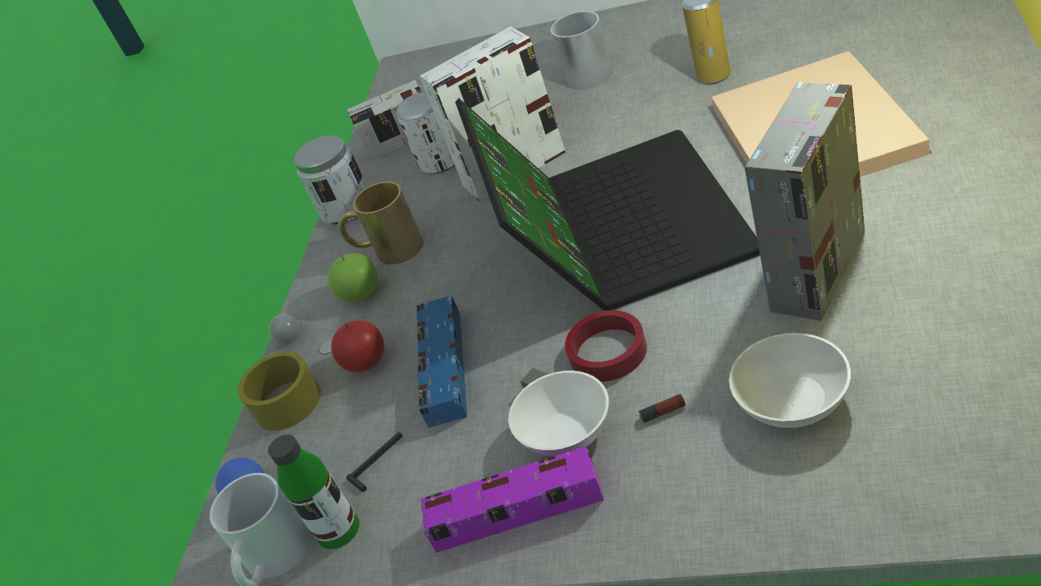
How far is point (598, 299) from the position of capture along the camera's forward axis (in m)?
1.257

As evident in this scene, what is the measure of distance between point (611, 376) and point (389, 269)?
429mm

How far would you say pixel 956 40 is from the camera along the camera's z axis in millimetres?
1489

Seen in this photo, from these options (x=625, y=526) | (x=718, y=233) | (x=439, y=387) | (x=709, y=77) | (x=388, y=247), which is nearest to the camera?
(x=625, y=526)

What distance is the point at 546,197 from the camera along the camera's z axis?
1404 millimetres

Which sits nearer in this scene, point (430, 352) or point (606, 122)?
point (430, 352)

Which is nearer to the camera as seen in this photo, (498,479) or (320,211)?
(498,479)

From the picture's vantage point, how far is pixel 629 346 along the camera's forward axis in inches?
48.00

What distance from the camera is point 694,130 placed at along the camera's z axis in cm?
150.9

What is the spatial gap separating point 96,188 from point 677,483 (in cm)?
307.7

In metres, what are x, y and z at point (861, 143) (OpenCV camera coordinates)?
(0.444, -0.194, 1.338)

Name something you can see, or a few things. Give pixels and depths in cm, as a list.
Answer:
- box (440,362): 124.2 cm

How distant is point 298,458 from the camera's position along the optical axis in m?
1.049

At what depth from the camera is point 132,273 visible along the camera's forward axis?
3.100 meters

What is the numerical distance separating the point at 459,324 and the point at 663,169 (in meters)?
0.367

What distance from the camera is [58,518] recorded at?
2388 mm

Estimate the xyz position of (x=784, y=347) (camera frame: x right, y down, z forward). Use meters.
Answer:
(0.285, 0.058, 1.111)

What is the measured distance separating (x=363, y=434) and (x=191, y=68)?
3.298 metres
